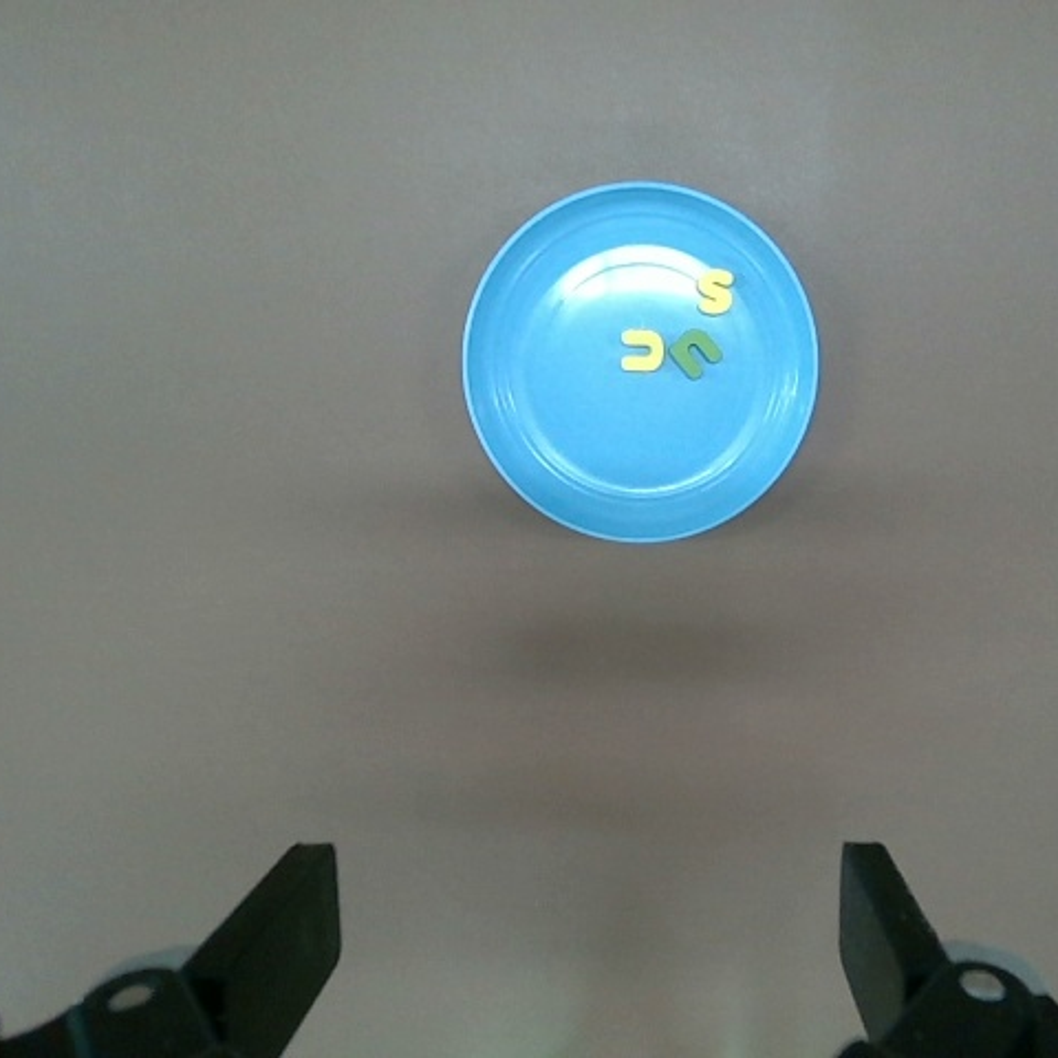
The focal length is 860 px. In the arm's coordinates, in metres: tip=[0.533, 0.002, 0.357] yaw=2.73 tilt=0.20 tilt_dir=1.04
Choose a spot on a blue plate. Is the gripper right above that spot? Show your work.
Blue plate: pixel (642, 358)
Spot straight below the gripper: (640, 474)
Offset right in the picture ~ 0.002 m
Offset up in the picture ~ 0.068 m
Picture right, in the arm's axes = (cos(yaw), sin(yaw)) = (cos(2.73), sin(2.73)) = (-0.916, 0.400)
Picture up, in the arm's axes = (-sin(yaw), cos(yaw)) = (-0.400, -0.916)
Move = offset right * picture right + offset up * picture up = 0.002 * (-0.916, 0.400) + 0.068 * (-0.400, -0.916) = (-0.029, -0.061) m
Goal = tip + move = (0.533, 0.002) + (-0.029, -0.061) = (0.504, -0.059) m
Length of the move = sqrt((-0.029)**2 + (-0.061)**2) = 0.068 m
Lined up (within 0.02 m)? 0.068 >= 0.02, so no
